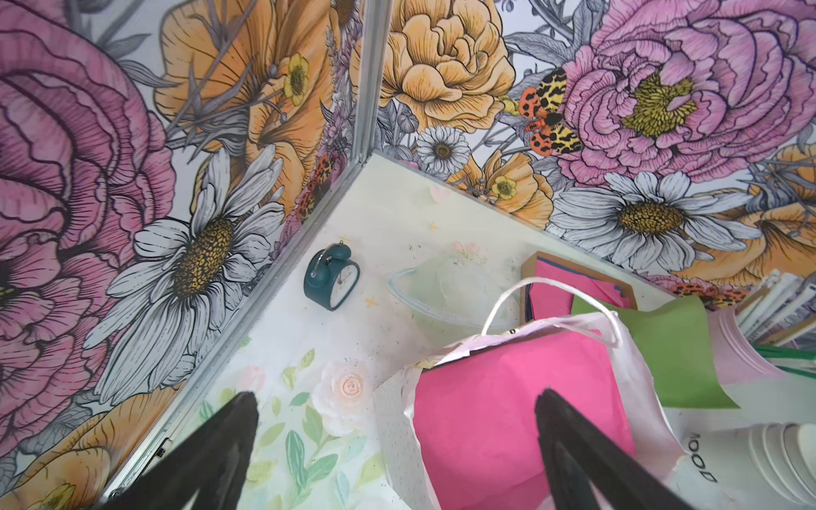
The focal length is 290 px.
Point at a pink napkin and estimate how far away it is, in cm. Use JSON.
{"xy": [474, 417], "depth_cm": 25.4}
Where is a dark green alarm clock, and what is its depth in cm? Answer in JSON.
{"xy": [332, 271], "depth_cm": 43.6}
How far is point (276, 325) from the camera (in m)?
0.458
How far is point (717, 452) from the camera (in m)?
0.437
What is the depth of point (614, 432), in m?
0.256
